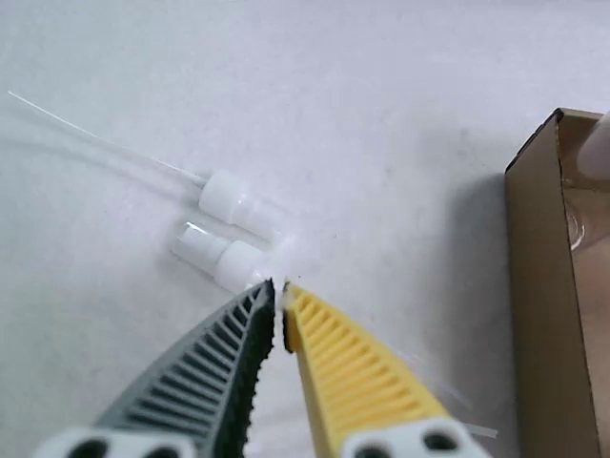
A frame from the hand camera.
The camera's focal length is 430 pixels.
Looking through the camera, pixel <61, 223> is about 9in away.
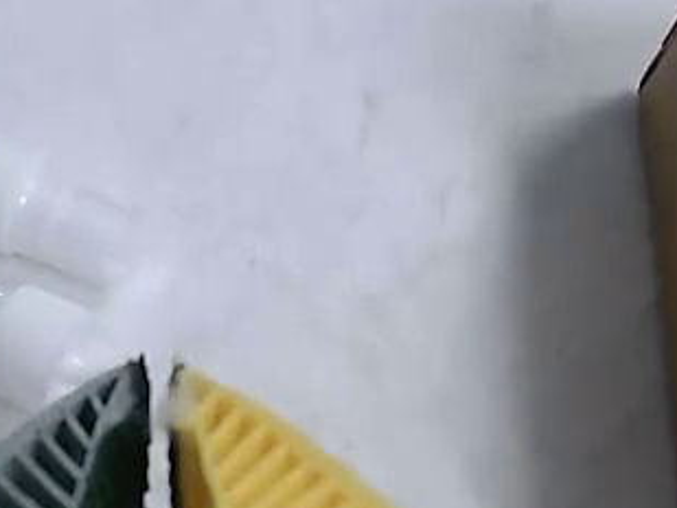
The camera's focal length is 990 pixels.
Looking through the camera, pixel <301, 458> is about 5in away.
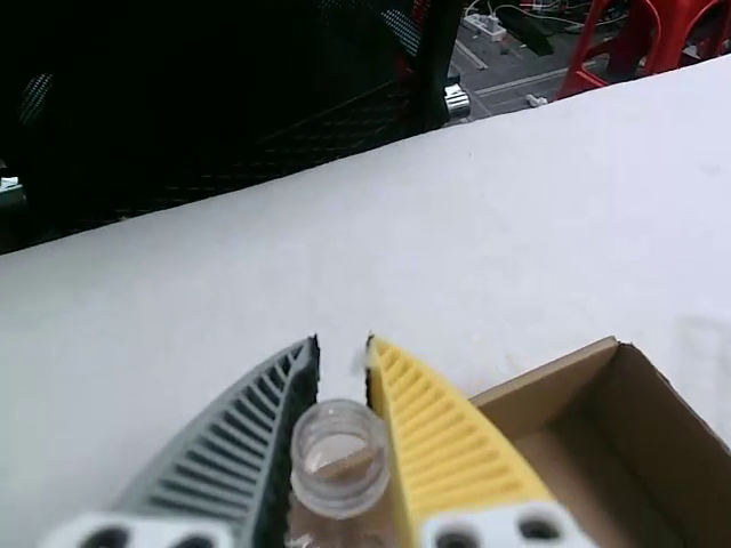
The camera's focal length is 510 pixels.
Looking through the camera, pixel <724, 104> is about 14in away.
